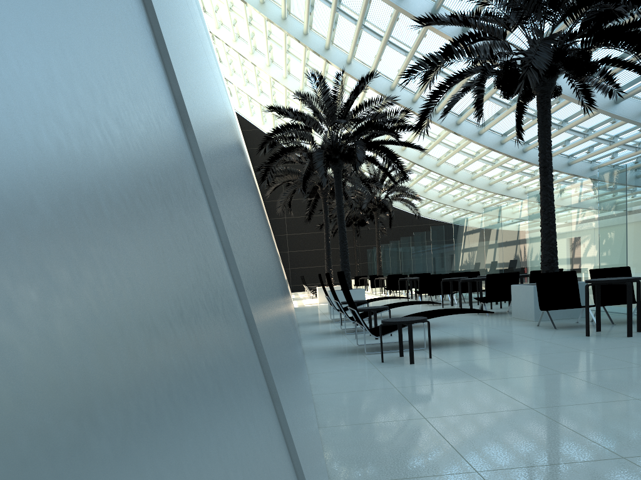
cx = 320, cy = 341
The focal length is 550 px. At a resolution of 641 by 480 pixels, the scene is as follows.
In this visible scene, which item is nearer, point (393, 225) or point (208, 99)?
point (208, 99)

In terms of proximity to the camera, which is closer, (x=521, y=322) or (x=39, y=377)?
(x=39, y=377)

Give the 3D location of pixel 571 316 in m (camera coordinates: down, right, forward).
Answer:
(-0.45, 4.52, 9.84)

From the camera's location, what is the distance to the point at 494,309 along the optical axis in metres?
13.1

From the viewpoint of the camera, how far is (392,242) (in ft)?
96.0

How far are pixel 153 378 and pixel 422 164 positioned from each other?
28722mm

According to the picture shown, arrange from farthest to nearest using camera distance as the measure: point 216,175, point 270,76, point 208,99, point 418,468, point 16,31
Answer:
point 270,76 → point 418,468 → point 208,99 → point 216,175 → point 16,31

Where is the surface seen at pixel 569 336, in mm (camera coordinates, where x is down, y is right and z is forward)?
(-68, 3508, 7674)

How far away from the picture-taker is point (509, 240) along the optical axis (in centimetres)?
1481

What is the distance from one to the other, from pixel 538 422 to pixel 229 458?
350 centimetres

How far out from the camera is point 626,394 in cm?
434

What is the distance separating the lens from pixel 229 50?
29124 millimetres

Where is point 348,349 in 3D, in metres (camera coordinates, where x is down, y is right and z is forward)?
(0.12, 0.42, 8.04)

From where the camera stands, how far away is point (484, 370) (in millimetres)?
5698

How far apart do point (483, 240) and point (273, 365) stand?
1635 cm

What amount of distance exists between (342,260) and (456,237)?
185 inches

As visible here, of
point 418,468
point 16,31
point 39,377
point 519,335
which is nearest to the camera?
point 39,377

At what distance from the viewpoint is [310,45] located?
809 inches

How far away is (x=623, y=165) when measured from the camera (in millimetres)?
9573

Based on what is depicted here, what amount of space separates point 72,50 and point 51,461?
0.45 metres

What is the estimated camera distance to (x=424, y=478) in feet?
9.58

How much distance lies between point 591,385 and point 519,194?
25549 millimetres

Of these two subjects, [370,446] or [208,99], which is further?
[370,446]
